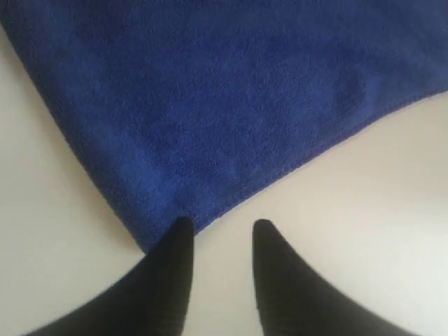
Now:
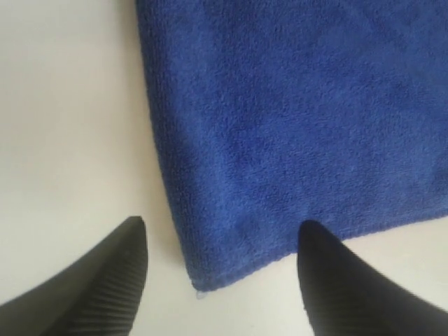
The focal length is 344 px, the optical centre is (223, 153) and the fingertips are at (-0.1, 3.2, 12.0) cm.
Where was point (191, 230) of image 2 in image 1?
[130, 217]
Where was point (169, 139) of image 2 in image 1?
[86, 151]
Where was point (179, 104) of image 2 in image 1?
[84, 121]
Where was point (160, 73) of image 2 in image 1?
[58, 102]
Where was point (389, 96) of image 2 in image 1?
[269, 50]
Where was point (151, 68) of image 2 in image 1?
[49, 102]
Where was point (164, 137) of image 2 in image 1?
[82, 151]
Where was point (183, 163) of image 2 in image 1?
[105, 166]
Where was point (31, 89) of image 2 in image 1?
out of view
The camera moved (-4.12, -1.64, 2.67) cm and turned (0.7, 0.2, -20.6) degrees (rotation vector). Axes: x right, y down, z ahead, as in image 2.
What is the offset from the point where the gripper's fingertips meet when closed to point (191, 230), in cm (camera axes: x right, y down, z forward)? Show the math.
Match in image 1: (130, 217)
Lens distortion: small
Without the rotation = (130, 217) rotated by (-0.7, -0.2, 20.6) degrees = (111, 184)
Disparity in x = 111 - 191 = -80 px
Pixels from centre = 111 - 223 = -112 px
Depth = (focal length * move right - pixels from centre * move ahead) / disparity = (344 * (-4.12) - (-112) * 2.67) / (-80) = (-1417.28 - (-299.04)) / (-80) = -1118.24 / (-80) = 14.0 cm
Right of the camera = (x - centre x) * depth / focal length = (191 - 223) * 14.0 / 344 = -1.3 cm
Down from the camera = (y - centre y) * depth / focal length = (230 - 153) * 14.0 / 344 = 3.1 cm
Offset = (right, down, depth) - fingertips = (-1.3, 3.1, 14.0) - (-0.1, 3.2, 12.0) = (-1.2, -0.1, 2.0) cm
Would closing now pinch that exact spot? no
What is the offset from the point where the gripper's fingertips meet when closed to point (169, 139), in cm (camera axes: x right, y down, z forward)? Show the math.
Match in image 1: (86, 151)
Lens distortion: small
Without the rotation = (86, 151) rotated by (-0.7, -0.2, 20.6) degrees = (93, 107)
Disparity in x = 93 - 169 = -76 px
Pixels from centre = 93 - 223 = -130 px
Depth = (focal length * move right - pixels from centre * move ahead) / disparity = (344 * (-4.12) - (-130) * 2.67) / (-76) = (-1417.28 - (-347.1)) / (-76) = -1070.18 / (-76) = 14.1 cm
Right of the camera = (x - centre x) * depth / focal length = (169 - 223) * 14.1 / 344 = -2.2 cm
Down from the camera = (y - centre y) * depth / focal length = (139 - 153) * 14.1 / 344 = -0.6 cm
Offset = (right, down, depth) - fingertips = (-2.2, -0.6, 14.1) - (-0.1, 3.2, 12.0) = (-2.1, -3.8, 2.1) cm
Would closing now pinch that exact spot? no
